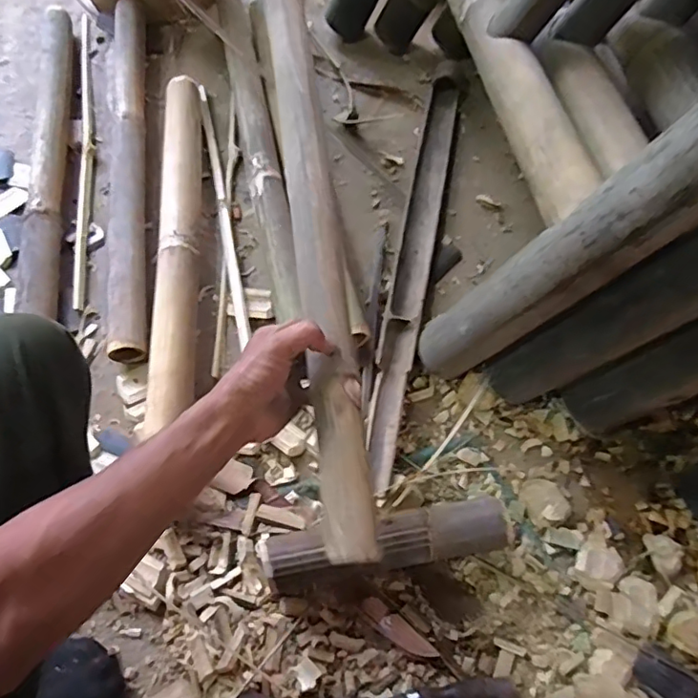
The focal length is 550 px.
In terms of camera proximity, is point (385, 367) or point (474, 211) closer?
point (385, 367)

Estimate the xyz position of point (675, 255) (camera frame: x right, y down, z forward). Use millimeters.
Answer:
(276, -79, 511)

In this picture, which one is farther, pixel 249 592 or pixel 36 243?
pixel 36 243

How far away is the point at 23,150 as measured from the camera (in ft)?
2.697

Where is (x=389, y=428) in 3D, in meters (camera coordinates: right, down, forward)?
(0.044, 0.094, 0.651)

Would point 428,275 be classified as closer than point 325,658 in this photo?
No

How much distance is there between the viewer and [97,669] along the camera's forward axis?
522mm

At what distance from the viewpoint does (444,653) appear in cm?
58.0

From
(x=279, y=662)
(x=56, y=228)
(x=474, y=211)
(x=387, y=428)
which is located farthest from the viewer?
(x=474, y=211)

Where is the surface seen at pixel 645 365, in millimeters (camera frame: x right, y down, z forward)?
(304, 19, 610)

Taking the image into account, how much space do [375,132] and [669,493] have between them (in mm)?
629

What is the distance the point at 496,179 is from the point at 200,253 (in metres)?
0.449

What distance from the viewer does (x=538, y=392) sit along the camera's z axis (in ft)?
2.251

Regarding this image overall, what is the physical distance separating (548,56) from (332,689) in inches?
27.94

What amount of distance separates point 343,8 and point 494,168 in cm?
36.4

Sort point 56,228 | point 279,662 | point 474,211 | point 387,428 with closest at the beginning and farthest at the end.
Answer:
point 279,662, point 387,428, point 56,228, point 474,211

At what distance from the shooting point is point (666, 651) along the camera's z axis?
1.957ft

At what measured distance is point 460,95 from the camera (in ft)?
2.983

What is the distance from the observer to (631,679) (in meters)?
0.577

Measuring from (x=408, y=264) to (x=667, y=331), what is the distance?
0.316 metres

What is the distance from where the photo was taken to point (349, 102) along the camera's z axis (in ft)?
2.938

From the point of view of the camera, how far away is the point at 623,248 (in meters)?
0.503

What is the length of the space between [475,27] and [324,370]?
451 millimetres
